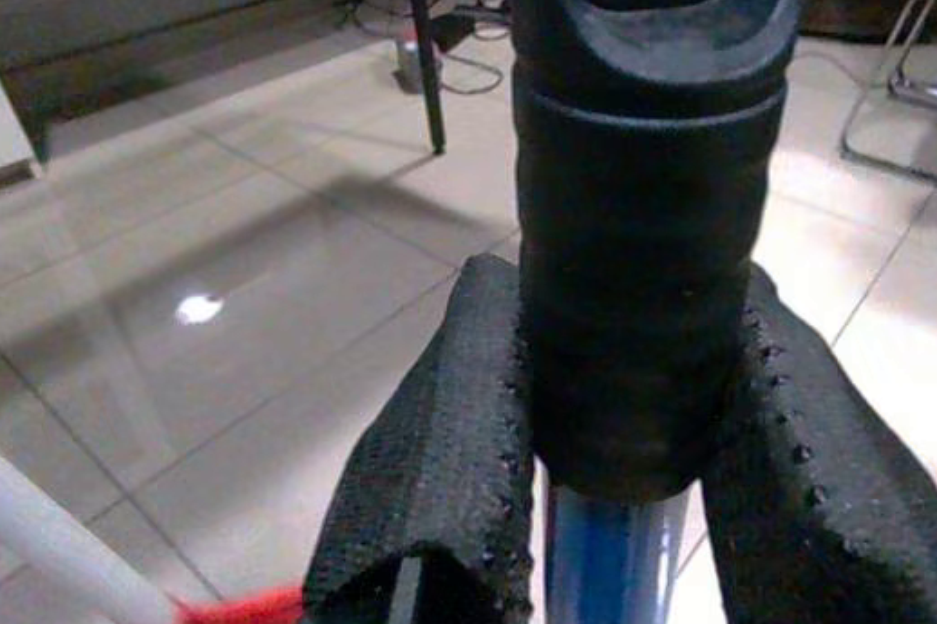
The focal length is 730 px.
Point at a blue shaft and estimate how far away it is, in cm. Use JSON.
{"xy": [612, 554], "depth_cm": 9.3}
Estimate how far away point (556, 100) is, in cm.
6.0
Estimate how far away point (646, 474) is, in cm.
7.9
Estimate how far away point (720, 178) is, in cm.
6.1
